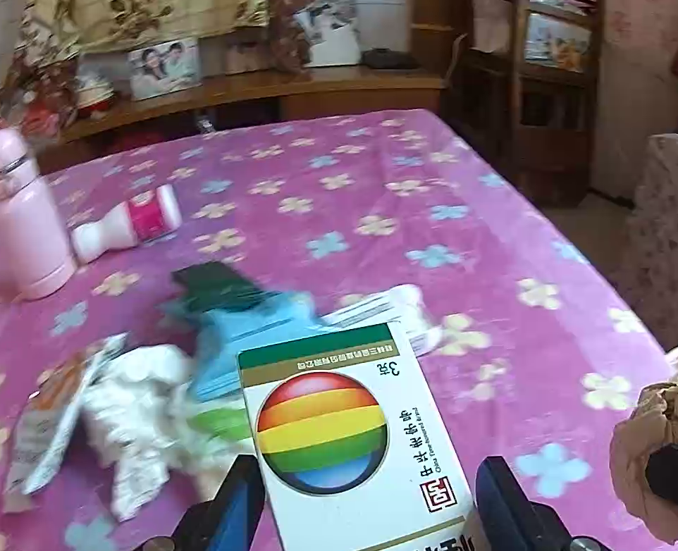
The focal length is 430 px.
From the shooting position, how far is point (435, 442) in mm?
104

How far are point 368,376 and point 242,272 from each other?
0.870 ft

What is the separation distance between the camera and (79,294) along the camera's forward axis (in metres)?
0.355

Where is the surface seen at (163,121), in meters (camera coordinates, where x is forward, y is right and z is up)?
(1.361, -0.608, 0.556)

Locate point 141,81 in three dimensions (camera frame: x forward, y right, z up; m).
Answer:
(1.326, -0.700, 0.720)

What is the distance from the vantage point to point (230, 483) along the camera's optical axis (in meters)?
0.094

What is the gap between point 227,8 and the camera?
1.289 meters

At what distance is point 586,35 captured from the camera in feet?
3.842

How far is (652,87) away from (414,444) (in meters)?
1.758

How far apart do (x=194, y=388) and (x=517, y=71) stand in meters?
1.387

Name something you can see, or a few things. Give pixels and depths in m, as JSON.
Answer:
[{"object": "pink flowered cloth", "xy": [438, 208], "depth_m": 0.447}, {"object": "silvery foil packet", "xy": [46, 427], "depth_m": 0.203}, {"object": "blue paper packet", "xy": [243, 335], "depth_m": 0.235}, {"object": "upright pink bottle", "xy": [22, 214], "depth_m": 0.312}, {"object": "crumpled white tissue", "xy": [135, 419], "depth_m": 0.208}]

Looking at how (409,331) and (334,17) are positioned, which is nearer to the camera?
(409,331)

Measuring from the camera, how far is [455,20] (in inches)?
58.55

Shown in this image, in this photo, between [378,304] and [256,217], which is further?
[256,217]

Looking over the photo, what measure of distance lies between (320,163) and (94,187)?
0.346 m

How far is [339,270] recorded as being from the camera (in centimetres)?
35.7

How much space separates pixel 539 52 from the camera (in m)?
1.213

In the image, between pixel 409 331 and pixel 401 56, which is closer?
pixel 409 331
